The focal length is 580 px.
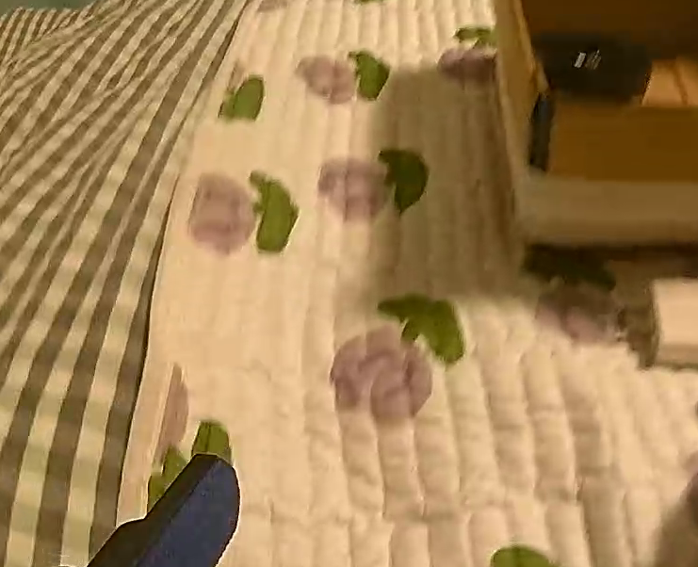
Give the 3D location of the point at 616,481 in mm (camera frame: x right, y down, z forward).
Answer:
(94, 73, 184)

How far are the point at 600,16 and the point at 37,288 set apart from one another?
36.3 cm

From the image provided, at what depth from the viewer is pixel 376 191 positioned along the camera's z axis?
0.308 m

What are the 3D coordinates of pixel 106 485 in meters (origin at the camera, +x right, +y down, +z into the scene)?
(-0.080, 0.062, 0.167)

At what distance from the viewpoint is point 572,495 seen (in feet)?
0.612

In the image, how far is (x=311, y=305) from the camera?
0.260m

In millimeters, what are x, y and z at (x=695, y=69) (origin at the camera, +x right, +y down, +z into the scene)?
(233, -154, 330)

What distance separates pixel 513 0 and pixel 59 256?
22.9 cm

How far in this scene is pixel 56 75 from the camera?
0.377m

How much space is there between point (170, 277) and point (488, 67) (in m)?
0.260

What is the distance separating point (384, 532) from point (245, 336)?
94 millimetres

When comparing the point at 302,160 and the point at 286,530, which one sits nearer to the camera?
the point at 286,530

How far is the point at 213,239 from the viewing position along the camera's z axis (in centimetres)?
25.0

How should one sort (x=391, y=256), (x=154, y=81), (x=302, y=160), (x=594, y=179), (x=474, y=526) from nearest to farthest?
(x=474, y=526) < (x=594, y=179) < (x=391, y=256) < (x=302, y=160) < (x=154, y=81)

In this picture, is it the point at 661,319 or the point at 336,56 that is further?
the point at 336,56

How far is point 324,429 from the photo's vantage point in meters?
0.222

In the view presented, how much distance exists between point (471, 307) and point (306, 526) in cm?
11.8

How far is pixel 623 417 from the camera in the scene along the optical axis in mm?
201

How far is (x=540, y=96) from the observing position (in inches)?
7.59

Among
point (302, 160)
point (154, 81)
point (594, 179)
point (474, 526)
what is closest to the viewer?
point (474, 526)

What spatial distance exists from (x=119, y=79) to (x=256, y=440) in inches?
12.25

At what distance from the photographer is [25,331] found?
203mm
